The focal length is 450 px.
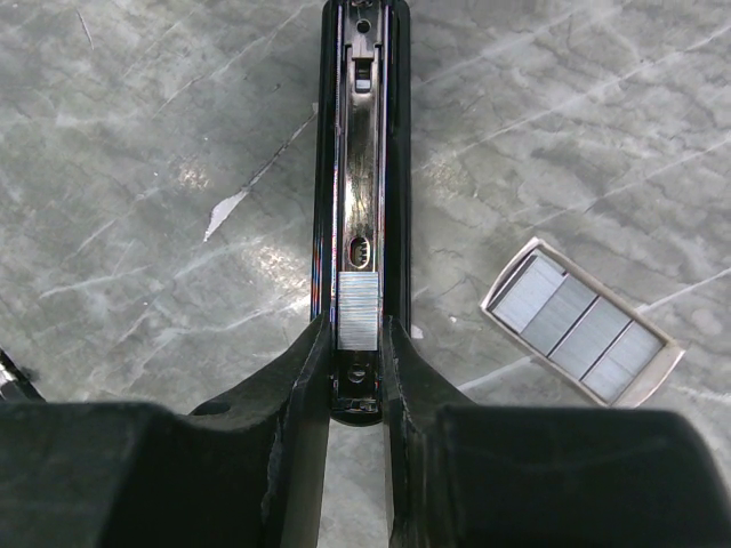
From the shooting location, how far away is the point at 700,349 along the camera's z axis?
14.9cm

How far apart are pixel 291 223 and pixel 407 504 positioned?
12.8cm

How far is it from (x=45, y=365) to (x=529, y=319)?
0.20m

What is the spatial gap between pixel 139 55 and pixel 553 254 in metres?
0.18

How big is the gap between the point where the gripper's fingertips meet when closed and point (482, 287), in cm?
4.8

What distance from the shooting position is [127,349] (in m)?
0.18

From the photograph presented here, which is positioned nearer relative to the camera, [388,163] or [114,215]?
[388,163]

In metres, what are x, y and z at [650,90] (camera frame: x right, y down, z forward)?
(0.095, -0.062, 0.152)

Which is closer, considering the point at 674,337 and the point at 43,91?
the point at 674,337

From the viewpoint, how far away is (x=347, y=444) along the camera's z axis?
0.17m

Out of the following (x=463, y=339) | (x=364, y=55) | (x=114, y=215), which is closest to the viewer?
(x=364, y=55)

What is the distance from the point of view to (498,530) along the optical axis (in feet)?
0.09

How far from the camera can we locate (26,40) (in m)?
0.20

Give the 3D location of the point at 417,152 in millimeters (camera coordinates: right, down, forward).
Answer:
(16, -44, 166)

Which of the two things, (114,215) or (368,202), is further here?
(114,215)

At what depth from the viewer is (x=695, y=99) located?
150 millimetres

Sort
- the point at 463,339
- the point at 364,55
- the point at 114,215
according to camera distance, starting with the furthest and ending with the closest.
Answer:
the point at 114,215 > the point at 463,339 > the point at 364,55

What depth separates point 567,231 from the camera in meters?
0.16

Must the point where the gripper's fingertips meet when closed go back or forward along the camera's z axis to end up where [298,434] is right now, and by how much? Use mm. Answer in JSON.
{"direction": "back", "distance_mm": 68}

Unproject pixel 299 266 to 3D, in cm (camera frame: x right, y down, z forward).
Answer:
(-2.8, -0.2, 17.3)

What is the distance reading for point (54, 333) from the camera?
0.628ft

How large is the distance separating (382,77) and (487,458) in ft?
0.43

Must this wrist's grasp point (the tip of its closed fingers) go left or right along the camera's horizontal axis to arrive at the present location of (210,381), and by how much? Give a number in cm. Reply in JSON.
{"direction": "left", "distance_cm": 6.0}

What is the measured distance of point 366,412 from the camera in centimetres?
13.4

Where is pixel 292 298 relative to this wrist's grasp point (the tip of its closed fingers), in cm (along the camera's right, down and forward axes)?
(-2.6, -0.8, 2.4)

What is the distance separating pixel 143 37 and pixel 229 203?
81 mm

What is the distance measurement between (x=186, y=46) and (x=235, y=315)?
0.11 m
